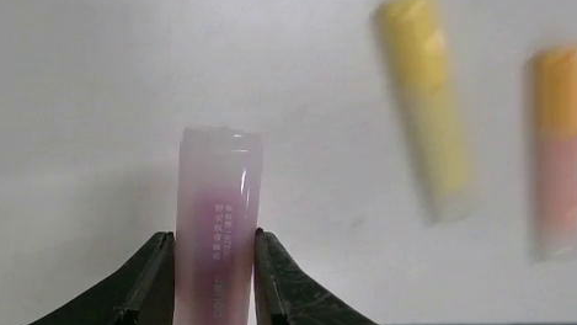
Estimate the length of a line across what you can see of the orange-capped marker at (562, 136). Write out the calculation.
Real size ≈ 12.3 cm
Edges: (560, 46), (565, 250)
Size in the image = √((565 - 560)² + (250 - 46)²) = 204 px
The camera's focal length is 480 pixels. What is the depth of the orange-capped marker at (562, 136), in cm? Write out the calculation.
Depth = focal length × real size / size in the image = 480 × 12.3 / 204 = 28.9 cm
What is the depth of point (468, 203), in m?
0.277
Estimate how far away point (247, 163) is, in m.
0.138
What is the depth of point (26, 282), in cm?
24.0
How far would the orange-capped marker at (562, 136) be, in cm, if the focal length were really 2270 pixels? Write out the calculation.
Depth = focal length × real size / size in the image = 2270 × 12.3 / 204 = 136.9 cm
